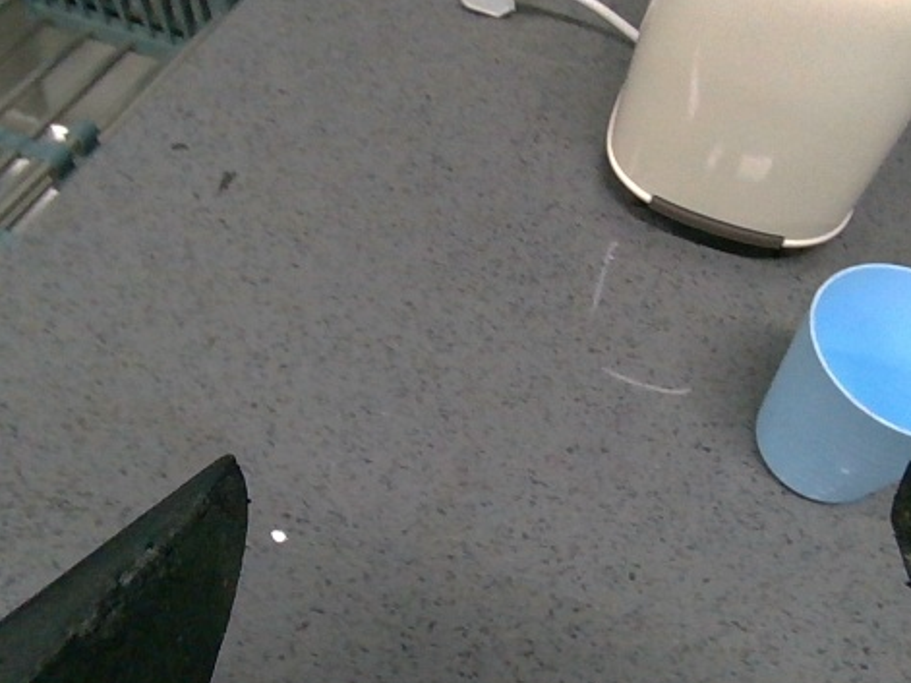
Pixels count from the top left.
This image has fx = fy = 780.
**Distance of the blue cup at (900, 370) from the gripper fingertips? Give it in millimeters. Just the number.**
283

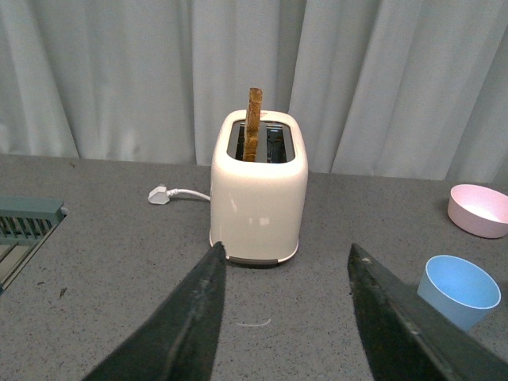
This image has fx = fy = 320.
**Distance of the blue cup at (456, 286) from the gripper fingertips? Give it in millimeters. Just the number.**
399

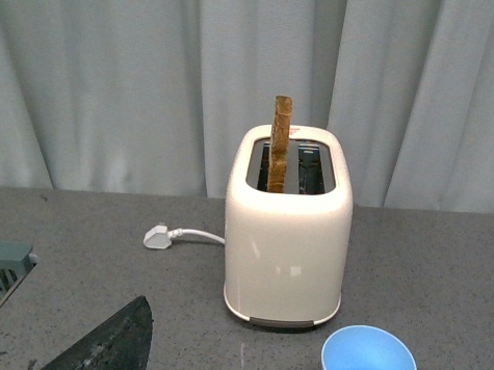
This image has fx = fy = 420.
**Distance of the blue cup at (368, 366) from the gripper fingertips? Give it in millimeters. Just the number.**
315

